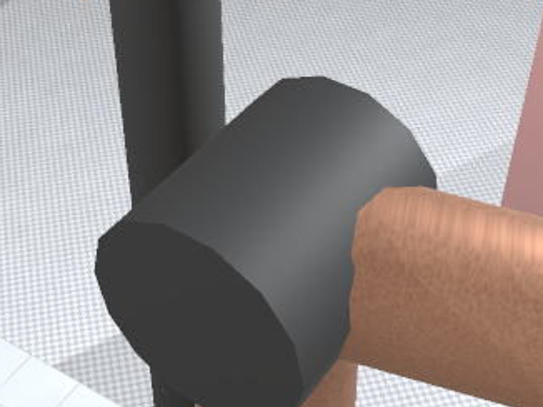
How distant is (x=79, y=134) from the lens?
2303 millimetres

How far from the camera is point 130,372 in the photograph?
71.97 inches

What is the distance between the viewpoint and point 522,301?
306 millimetres

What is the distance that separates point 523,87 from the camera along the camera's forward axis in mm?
2460

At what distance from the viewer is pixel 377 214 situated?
12.42 inches

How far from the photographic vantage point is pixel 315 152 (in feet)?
1.041
